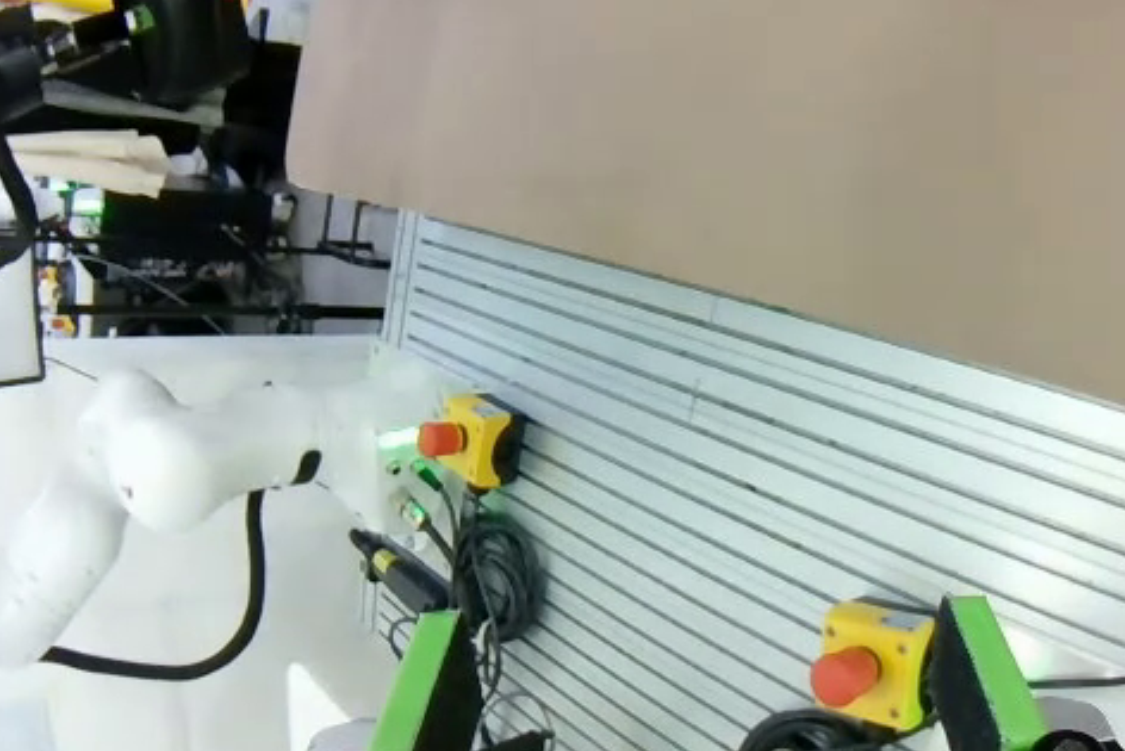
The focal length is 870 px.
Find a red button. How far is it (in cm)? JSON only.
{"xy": [842, 675], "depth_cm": 55.0}
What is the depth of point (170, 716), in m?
1.459
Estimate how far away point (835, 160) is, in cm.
49.6
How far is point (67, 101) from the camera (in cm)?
150.1
